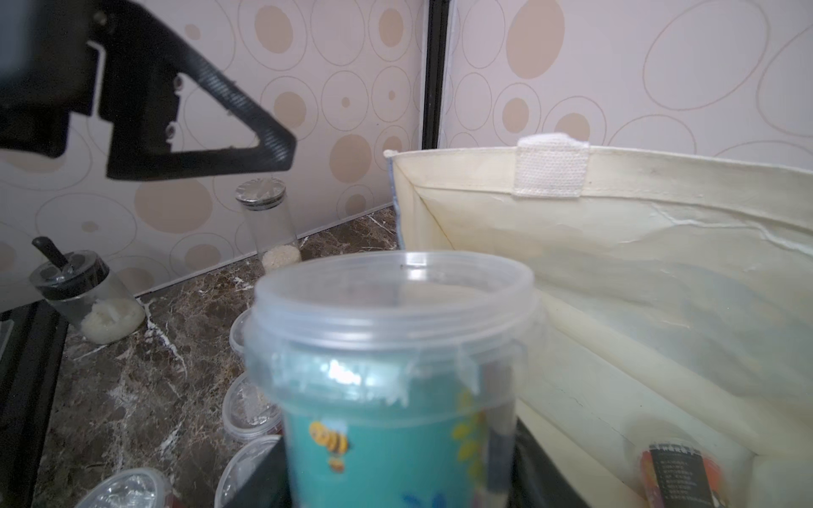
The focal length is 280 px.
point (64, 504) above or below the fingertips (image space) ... below
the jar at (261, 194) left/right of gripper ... left
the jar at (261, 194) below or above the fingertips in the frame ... above
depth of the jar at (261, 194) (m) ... 0.401
